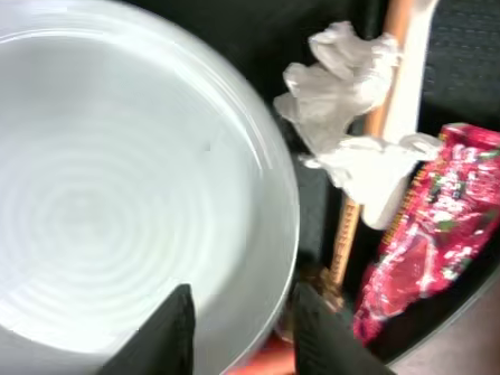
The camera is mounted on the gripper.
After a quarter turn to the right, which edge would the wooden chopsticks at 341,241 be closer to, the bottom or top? bottom
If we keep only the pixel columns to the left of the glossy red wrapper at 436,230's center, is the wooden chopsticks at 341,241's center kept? yes
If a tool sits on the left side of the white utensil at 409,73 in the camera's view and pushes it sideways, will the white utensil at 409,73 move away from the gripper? yes
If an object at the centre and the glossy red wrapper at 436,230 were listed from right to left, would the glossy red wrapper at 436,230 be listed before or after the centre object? before
